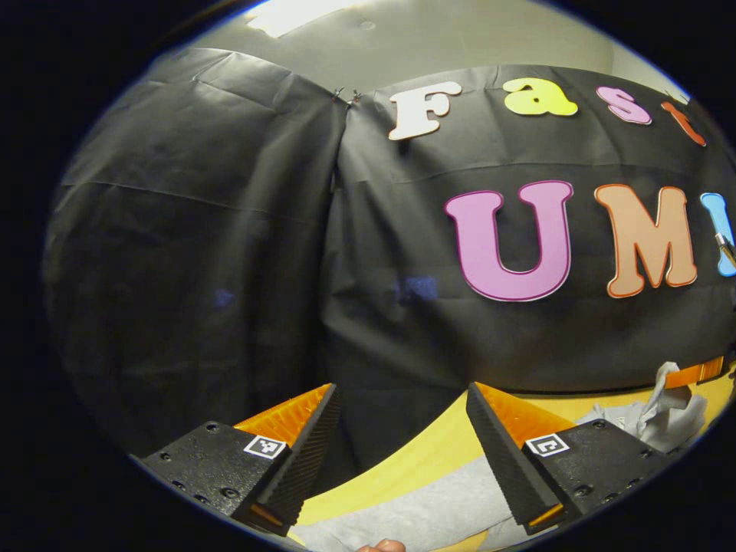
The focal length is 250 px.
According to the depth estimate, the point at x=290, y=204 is 61 centimetres from the camera.
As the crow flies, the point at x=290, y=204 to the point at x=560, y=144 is 75 centimetres.
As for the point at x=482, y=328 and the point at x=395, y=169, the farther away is the point at x=395, y=169.
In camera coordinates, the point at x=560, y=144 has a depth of 40 centimetres.
